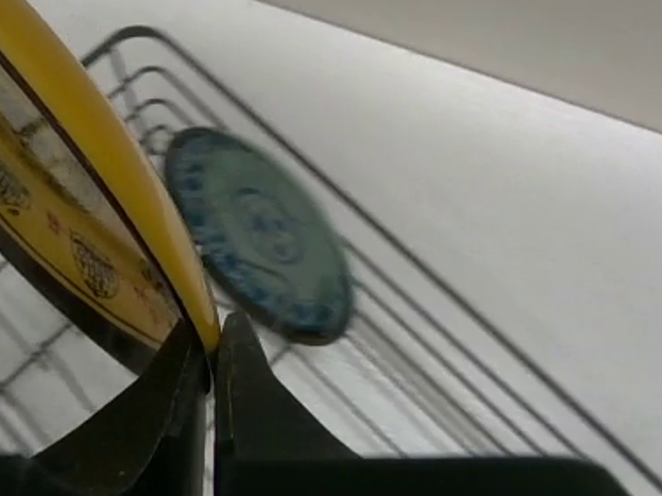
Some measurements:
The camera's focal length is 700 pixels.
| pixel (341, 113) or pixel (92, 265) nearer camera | Pixel (92, 265) |
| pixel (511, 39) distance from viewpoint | 48.7cm |
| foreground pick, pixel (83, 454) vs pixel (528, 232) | Pixel (83, 454) |
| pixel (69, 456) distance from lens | 7.4cm |
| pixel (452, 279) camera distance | 48.7cm |
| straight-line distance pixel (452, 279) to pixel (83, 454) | 42.6cm |
